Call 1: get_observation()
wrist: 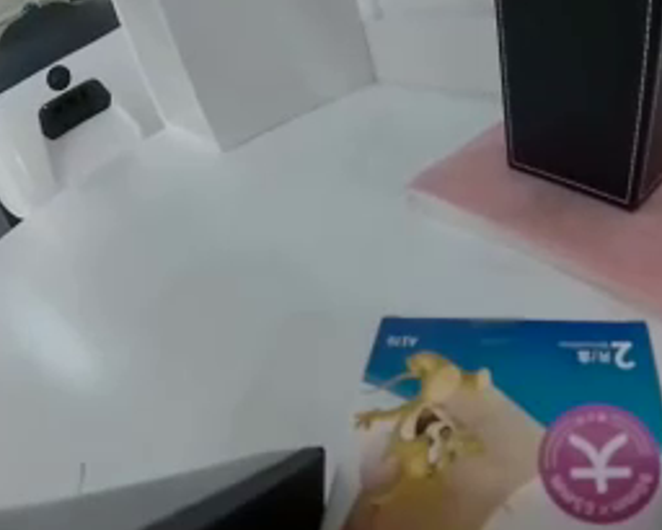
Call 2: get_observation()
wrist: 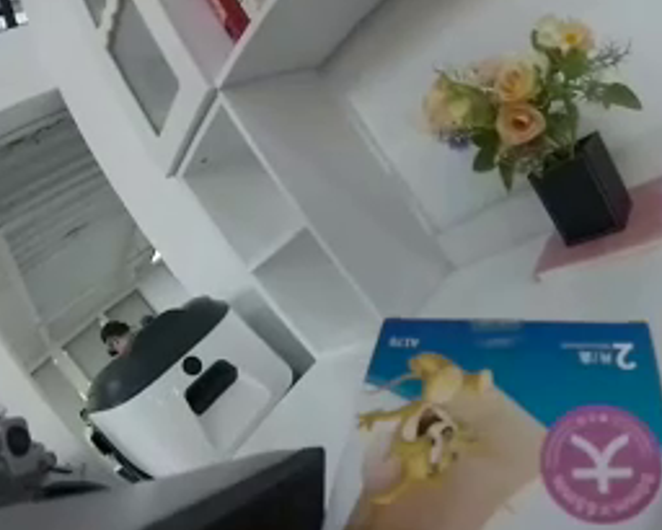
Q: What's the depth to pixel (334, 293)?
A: 97.4 centimetres.
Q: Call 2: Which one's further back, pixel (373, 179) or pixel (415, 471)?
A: Pixel (373, 179).
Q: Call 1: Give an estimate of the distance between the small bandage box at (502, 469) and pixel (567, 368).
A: 3.3 centimetres.
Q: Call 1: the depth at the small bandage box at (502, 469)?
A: 8.5 centimetres.
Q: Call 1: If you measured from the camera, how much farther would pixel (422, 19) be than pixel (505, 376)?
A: 29.6 centimetres.
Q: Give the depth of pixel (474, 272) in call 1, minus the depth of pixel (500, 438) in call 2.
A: 10.6 centimetres.
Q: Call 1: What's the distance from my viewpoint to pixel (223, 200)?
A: 35.8 centimetres.
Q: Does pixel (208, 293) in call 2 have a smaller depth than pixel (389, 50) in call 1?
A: Nope.
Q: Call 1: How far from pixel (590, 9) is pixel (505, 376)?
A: 14.6 centimetres.
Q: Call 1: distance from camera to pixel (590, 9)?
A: 11.5 centimetres.
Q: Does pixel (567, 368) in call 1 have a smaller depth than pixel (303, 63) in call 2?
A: Yep.
